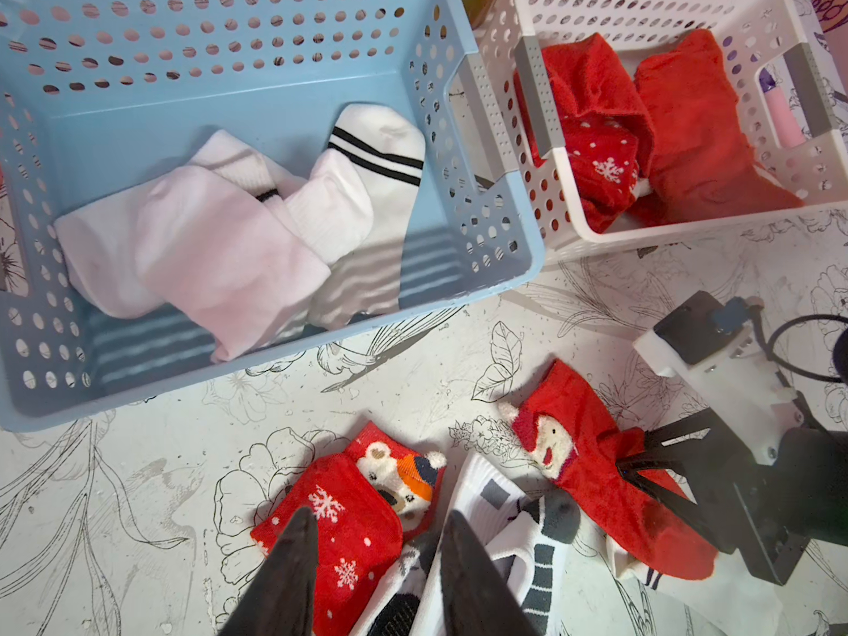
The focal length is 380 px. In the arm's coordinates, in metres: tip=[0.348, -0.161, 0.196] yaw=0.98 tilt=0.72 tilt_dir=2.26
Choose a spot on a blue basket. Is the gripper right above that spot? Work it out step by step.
Blue basket: pixel (210, 53)
Where the gripper would land: (319, 449)
Gap right in the picture ≈ -0.084 m
Gap up in the picture ≈ 0.249 m
Picture right, in the arm's axes = (cos(yaw), sin(yaw)) = (cos(0.98), sin(0.98)) = (0.557, 0.830)
Picture up, in the arm's axes = (-sin(yaw), cos(yaw)) = (-0.830, 0.557)
Move = gap right · picture right + gap up · picture up = -0.084 · (0.557, 0.830) + 0.249 · (-0.830, 0.557) = (-0.253, 0.069) m
Goal = tip + move = (0.348, -0.161) + (-0.253, 0.069) = (0.095, -0.092) m
Distance to move = √((-0.253)² + 0.069²) = 0.262 m
Lined up (within 0.02 m)? 0.262 ≥ 0.02, so no
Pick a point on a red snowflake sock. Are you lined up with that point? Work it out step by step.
Red snowflake sock: pixel (350, 530)
Where the gripper would land: (319, 449)
Gap right in the picture ≈ 0.019 m
Gap up in the picture ≈ -0.044 m
Picture right, in the arm's axes = (cos(yaw), sin(yaw)) = (cos(0.98), sin(0.98)) = (0.557, 0.830)
Picture up, in the arm's axes = (-sin(yaw), cos(yaw)) = (-0.830, 0.557)
Move = gap right · picture right + gap up · picture up = 0.019 · (0.557, 0.830) + (-0.044) · (-0.830, 0.557) = (0.047, -0.009) m
Goal = tip + move = (0.348, -0.161) + (0.047, -0.009) = (0.395, -0.170) m
Distance to move = √(0.047² + (-0.009)²) = 0.048 m
Lined up (within 0.02 m)? 0.048 ≥ 0.02, so no
